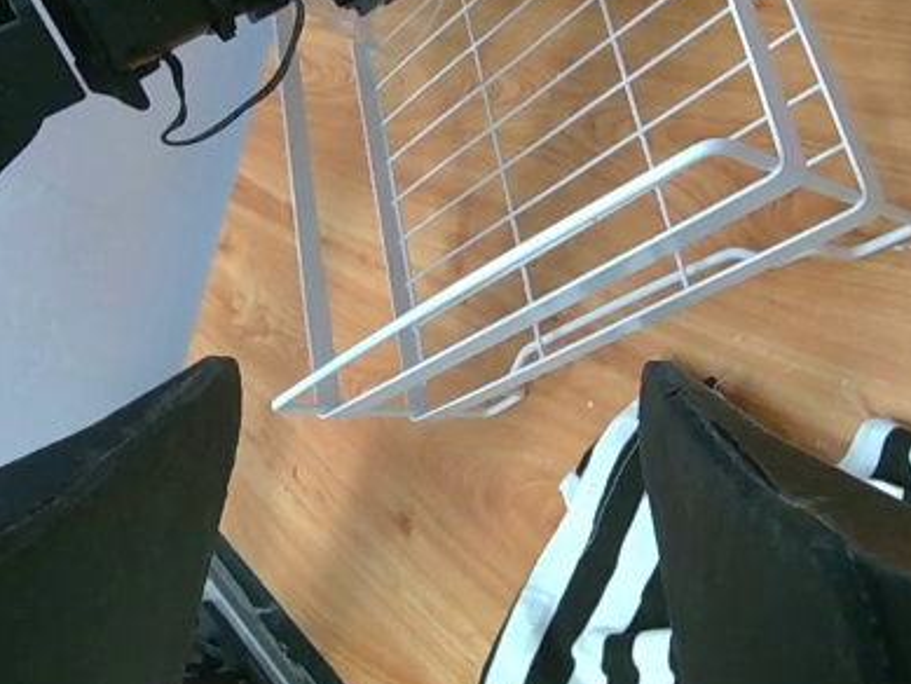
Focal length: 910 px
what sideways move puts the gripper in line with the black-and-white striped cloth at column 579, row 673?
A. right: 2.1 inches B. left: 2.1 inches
A
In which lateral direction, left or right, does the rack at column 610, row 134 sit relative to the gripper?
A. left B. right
B
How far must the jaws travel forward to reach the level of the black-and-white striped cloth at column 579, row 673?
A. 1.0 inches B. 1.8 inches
B
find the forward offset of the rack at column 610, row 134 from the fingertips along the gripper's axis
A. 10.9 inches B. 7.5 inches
A
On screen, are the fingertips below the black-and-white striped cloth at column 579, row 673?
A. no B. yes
A
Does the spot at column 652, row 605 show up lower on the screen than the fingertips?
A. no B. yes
B
